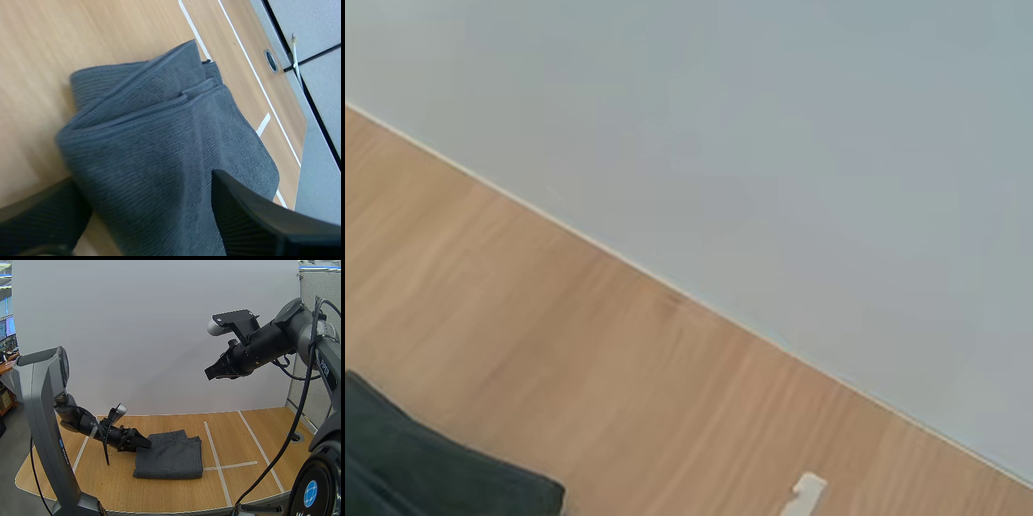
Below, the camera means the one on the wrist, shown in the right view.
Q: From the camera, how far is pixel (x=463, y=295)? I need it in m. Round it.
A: About 0.49 meters.
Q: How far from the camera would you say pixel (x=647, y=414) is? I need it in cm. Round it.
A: About 47 centimeters.
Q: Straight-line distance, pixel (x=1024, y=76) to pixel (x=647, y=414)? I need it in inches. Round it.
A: About 9 inches.
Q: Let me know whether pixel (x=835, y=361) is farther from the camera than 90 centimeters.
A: No.
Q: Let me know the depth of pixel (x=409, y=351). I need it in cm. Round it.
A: About 47 centimeters.
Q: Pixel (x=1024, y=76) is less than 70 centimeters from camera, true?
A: Yes.
